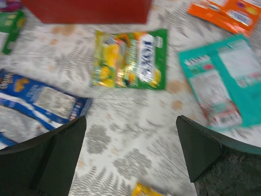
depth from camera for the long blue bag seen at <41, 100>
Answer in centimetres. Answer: Approx. 36.4 cm
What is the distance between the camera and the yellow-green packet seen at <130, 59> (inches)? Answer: Approx. 13.2 in
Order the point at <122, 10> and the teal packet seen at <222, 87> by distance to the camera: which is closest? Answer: The teal packet seen at <222, 87>
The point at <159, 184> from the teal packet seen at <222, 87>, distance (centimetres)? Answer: Approx. 20.8 cm
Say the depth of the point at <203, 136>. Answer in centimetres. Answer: Approx. 9.4 cm
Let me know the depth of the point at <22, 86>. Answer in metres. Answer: Approx. 0.386 m
